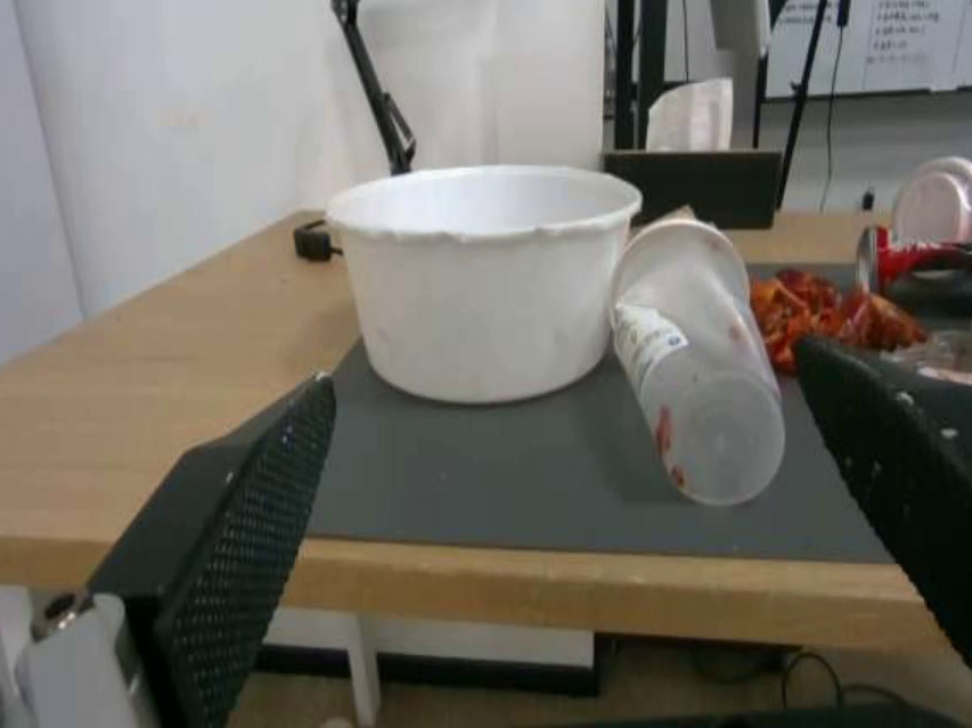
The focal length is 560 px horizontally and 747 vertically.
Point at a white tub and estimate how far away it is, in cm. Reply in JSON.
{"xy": [481, 264], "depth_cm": 31.3}
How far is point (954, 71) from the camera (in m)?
2.34
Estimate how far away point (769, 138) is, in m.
2.57
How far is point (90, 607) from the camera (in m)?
0.06
